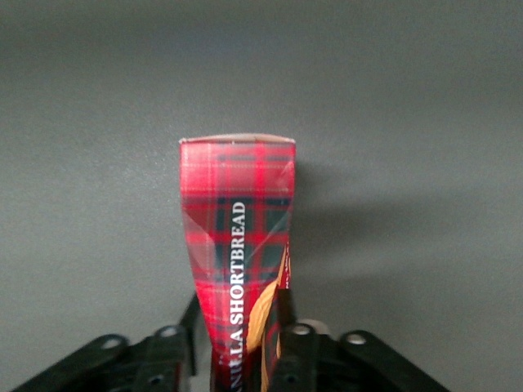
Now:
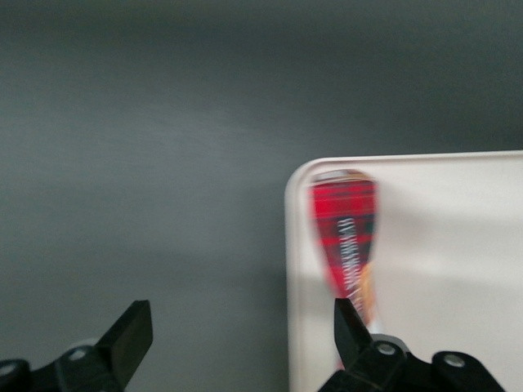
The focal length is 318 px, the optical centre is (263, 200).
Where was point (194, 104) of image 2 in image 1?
[421, 89]
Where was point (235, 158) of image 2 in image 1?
[498, 149]
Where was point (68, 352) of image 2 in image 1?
on the gripper
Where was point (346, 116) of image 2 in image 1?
out of view
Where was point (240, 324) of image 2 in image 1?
out of view
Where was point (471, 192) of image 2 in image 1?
out of view
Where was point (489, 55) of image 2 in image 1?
out of view
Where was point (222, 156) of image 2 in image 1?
[479, 150]
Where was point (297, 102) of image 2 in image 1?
out of view
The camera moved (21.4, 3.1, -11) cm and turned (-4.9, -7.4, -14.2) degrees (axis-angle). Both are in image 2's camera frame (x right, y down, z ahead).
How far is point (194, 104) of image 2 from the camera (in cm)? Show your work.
In image 1: (421, 89)
Lens distortion: small
Without the rotation = (421, 89) rotated by (4.9, 7.4, 14.2) degrees = (511, 100)
Shift in x = 511 - 194 = 317 px
Pixels from centre = 511 - 263 = 248 px
Depth = (focal length * move right - pixels from centre * move ahead) / shift = (318 * 21.4 - 248 * (-11)) / 317 = (6805.2 - (-2728)) / 317 = 9533.2 / 317 = 30.1 cm
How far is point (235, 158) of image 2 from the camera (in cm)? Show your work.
In image 1: (498, 149)
Lens distortion: small
Without the rotation = (498, 149) rotated by (4.9, 7.4, 14.2) degrees = (581, 186)
Shift in x = 581 - 235 = 346 px
Pixels from centre = 581 - 263 = 318 px
Depth = (focal length * move right - pixels from centre * move ahead) / shift = (318 * 21.4 - 318 * (-11)) / 346 = (6805.2 - (-3498)) / 346 = 10303.2 / 346 = 29.8 cm
